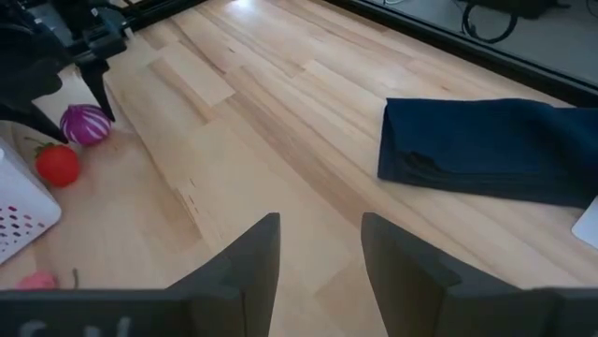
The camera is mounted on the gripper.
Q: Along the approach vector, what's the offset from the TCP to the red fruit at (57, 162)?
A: It's 22.1 centimetres.
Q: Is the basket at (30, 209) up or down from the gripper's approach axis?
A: For pointing at the basket at (30, 209), the required vertical shift in the gripper's own frame is down.
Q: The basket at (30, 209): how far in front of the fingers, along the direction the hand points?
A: Looks like 15.4 centimetres.
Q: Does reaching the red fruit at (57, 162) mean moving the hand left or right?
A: Easy: left.
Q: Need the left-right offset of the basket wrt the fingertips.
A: 26.0 centimetres to the left to line up with the basket.
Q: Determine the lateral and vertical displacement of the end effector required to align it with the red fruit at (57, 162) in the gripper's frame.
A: The sideways and vertical offset from the gripper's axis to the red fruit at (57, 162) is 27.9 centimetres to the left and 5.4 centimetres down.
